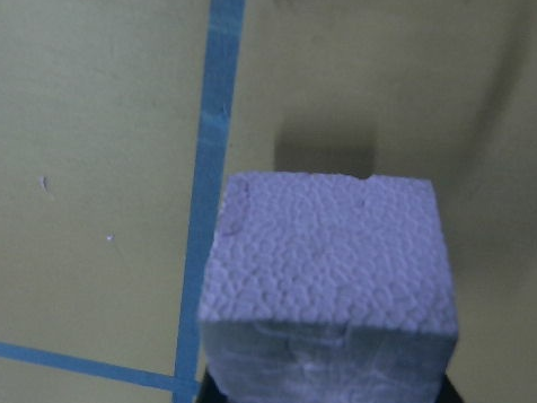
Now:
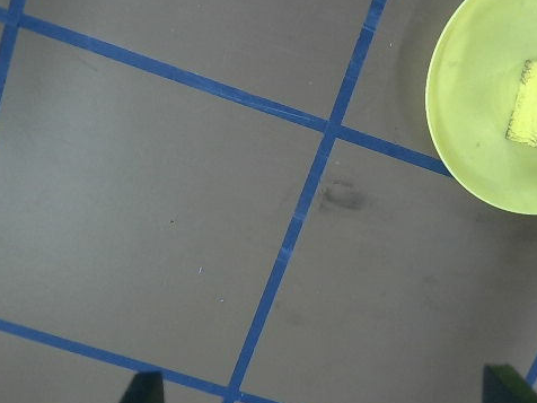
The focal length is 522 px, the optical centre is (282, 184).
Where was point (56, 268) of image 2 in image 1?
out of view
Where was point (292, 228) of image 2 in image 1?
[217, 58]
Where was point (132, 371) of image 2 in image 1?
[5, 356]
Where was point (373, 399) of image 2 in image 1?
[459, 384]
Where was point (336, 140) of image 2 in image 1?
out of view
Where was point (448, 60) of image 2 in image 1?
out of view
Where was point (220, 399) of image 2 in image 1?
[167, 390]
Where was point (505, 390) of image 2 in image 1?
on the gripper
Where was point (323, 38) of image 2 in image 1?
out of view
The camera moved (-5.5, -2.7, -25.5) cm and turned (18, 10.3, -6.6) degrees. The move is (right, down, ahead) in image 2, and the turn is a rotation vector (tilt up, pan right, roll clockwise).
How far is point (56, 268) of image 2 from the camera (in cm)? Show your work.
Match in image 1: out of view, so can't triangulate
Estimated depth ~ 41.5 cm
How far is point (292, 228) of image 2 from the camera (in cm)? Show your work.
Match in image 1: (217, 58)
Lens distortion: small
Corrected for the turn = (217, 58) rotated by (-18, -10.3, 6.6) degrees = (127, 211)
Disparity in x = 127 - 292 = -165 px
Pixels from centre = 127 - 282 = -155 px
Depth = (focal length * move right - pixels from centre * move ahead) / disparity = (522 * (-5.5) - (-155) * (-25.5)) / (-165) = (-2871 - 3952.5) / (-165) = -6823.5 / (-165) = 41.4 cm
